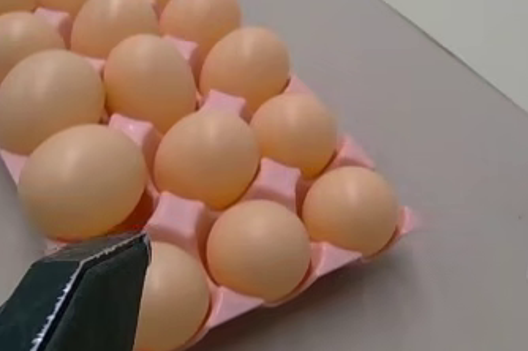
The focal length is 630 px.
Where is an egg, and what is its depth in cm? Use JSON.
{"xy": [258, 244], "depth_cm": 22.0}
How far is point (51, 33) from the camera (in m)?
0.289
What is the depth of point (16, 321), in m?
0.064
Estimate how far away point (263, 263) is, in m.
0.219
